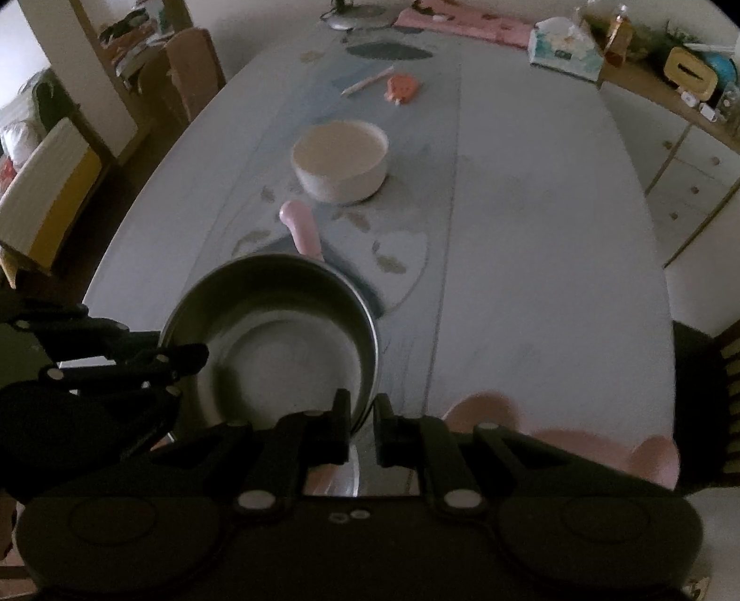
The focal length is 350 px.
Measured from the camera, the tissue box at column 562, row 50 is 51.6 cm away.
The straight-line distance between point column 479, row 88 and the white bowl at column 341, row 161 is 33.9 cm.
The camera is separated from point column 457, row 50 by 61.0 cm.
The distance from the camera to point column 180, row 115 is 92.5 cm.
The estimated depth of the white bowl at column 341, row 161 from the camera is 41.3 cm.
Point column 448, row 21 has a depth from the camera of 67.4 cm.
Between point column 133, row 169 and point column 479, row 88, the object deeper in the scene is point column 133, row 169.
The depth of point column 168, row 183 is 47.1 cm.
